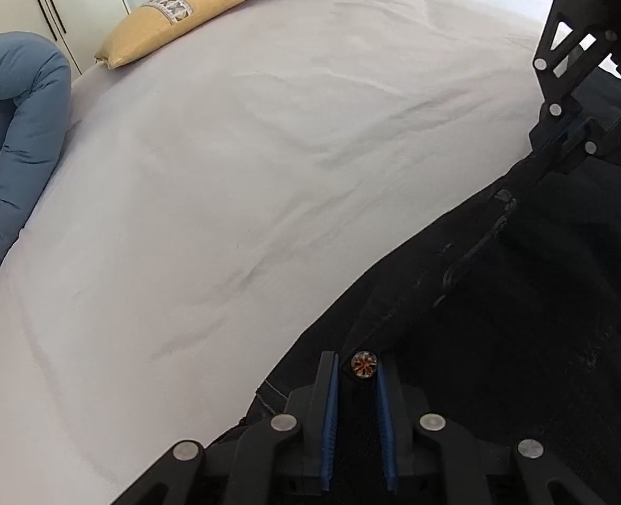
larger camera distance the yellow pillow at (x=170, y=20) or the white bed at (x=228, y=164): the yellow pillow
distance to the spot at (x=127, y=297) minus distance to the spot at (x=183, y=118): -145 mm
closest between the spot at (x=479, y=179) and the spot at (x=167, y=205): the spot at (x=479, y=179)
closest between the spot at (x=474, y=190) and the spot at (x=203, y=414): the spot at (x=203, y=414)
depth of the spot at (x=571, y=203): 230 mm
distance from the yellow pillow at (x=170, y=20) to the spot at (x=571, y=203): 989 mm
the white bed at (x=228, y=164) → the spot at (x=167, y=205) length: 86 mm
